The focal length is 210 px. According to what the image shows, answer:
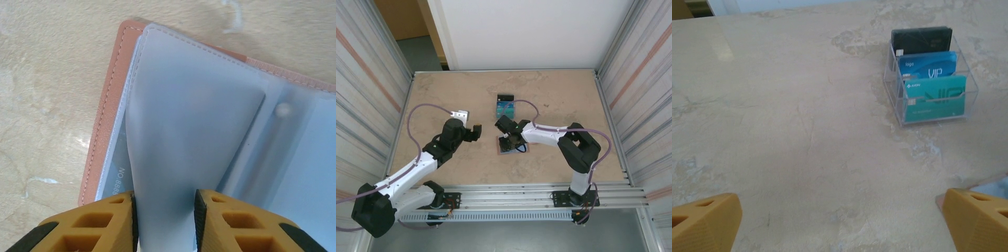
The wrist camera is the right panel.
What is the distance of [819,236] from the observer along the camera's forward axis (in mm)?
219

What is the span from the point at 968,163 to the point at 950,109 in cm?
7.7

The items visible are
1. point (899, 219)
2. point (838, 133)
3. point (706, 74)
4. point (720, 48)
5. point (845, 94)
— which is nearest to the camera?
point (899, 219)

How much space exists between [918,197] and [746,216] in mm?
201

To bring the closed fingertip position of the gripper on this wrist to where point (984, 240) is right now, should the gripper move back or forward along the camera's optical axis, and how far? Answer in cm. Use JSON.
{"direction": "back", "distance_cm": 2.5}

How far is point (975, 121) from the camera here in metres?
0.300

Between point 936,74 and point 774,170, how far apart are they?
0.850 feet

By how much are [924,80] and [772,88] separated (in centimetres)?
23.1

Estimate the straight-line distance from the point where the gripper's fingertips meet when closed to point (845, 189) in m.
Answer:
0.159

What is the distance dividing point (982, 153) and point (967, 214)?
0.244 meters

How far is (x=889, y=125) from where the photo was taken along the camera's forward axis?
0.295m

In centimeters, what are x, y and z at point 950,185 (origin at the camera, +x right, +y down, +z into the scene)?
(13.8, 7.5, 24.9)

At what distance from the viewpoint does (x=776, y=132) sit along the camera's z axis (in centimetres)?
28.7

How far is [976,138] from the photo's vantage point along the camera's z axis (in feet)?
0.936

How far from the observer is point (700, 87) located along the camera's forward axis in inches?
13.10

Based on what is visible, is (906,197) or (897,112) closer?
(906,197)

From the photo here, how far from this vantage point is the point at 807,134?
287 mm

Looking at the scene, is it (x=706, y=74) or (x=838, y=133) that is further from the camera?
(x=706, y=74)

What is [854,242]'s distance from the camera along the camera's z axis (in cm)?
21.6

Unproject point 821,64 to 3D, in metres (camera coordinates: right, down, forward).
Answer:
(-0.029, -0.107, 0.364)

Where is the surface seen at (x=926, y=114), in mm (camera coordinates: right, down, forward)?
(124, -14, 285)

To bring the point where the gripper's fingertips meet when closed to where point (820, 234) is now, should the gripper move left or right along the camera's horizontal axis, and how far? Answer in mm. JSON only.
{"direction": "left", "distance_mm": 20}

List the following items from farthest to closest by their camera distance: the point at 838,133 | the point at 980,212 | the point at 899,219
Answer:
the point at 838,133
the point at 899,219
the point at 980,212

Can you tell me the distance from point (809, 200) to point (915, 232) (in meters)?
0.123

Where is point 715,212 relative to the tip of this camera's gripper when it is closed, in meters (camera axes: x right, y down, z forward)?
(-0.048, -0.001, -0.016)

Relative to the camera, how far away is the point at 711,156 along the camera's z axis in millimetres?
268

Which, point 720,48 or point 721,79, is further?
point 720,48
